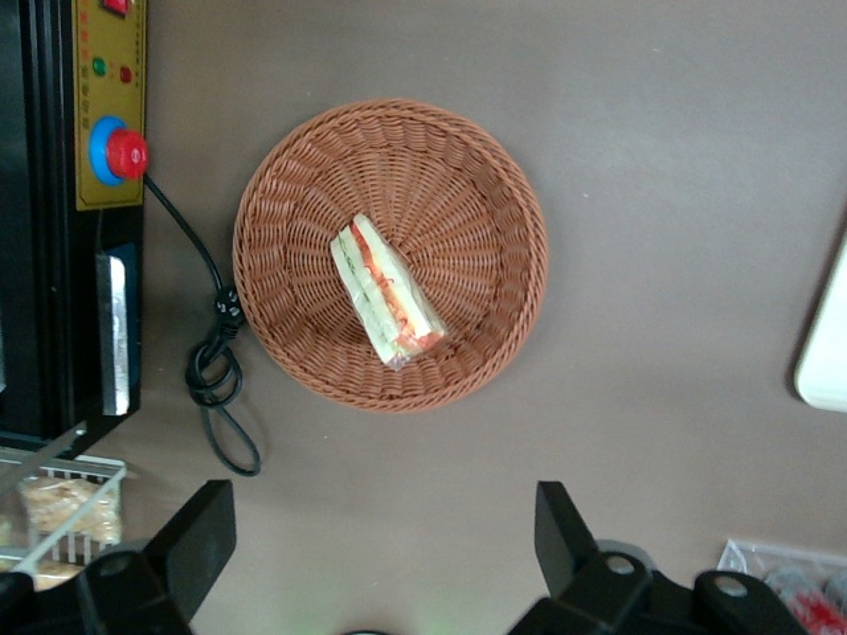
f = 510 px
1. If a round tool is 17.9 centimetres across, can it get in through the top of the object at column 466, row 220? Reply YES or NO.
YES
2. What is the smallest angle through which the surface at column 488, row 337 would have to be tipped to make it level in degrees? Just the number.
62
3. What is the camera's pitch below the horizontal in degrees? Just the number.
74
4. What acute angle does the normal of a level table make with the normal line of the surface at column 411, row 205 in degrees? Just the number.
6
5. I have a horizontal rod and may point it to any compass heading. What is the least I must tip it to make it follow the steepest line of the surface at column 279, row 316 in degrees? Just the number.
59
